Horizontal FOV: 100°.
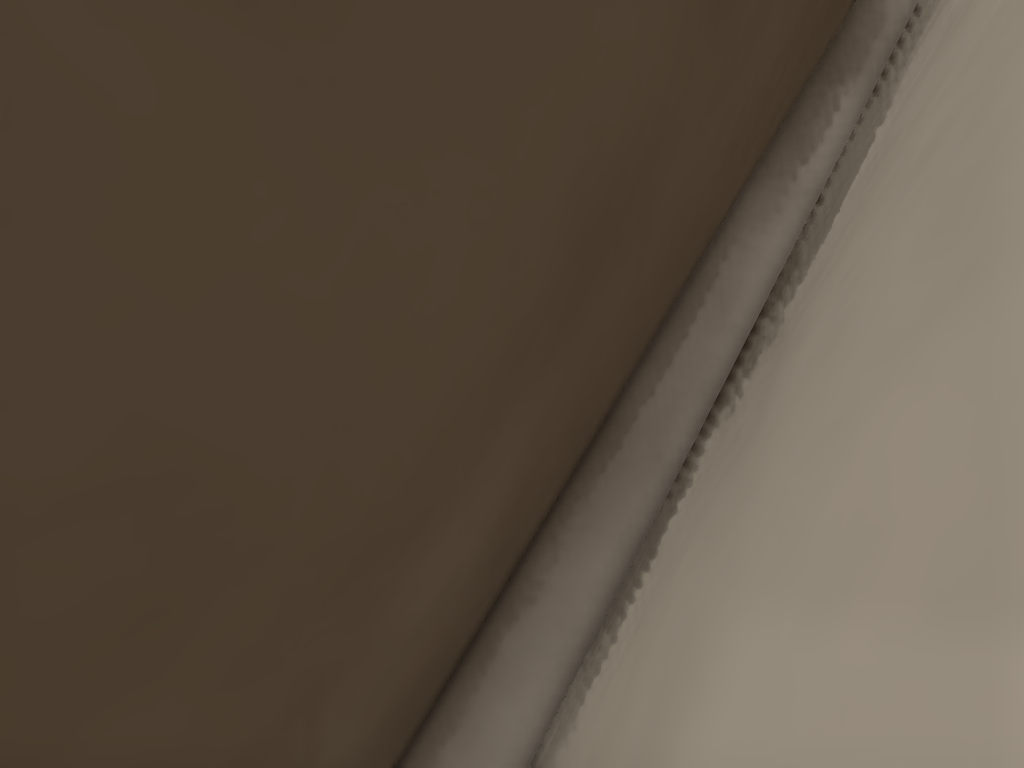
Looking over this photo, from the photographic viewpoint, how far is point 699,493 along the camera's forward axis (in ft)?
1.009

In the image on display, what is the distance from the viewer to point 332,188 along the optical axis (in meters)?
0.129

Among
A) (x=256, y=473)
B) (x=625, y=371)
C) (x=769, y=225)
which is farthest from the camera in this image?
(x=769, y=225)

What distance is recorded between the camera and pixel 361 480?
21.1cm

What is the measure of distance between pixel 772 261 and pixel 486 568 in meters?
0.823

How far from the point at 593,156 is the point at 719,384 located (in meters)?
0.620

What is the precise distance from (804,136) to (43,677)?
1.412m

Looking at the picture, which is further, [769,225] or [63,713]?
[769,225]

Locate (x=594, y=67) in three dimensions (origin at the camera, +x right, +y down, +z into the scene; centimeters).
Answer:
(4.3, -16.4, 22.2)

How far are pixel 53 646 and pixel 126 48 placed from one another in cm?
15.2

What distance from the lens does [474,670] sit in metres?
0.627

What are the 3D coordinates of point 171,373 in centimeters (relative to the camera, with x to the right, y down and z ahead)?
(-9.0, -0.3, 11.4)

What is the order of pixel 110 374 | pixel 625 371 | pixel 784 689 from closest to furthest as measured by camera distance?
pixel 784 689, pixel 110 374, pixel 625 371

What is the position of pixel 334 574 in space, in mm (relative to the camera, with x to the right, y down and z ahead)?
(-95, 102, 229)

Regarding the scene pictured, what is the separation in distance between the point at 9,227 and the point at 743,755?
0.524 feet

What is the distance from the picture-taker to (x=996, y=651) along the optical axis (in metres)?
0.039

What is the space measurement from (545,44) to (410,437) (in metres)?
0.193

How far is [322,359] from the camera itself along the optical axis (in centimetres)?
15.5

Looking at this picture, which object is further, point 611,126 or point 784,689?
point 611,126

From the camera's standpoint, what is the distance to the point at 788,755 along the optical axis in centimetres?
6.1

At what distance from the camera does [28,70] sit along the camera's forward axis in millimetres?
73

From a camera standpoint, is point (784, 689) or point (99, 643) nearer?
point (784, 689)

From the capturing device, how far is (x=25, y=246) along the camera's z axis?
8.1 cm
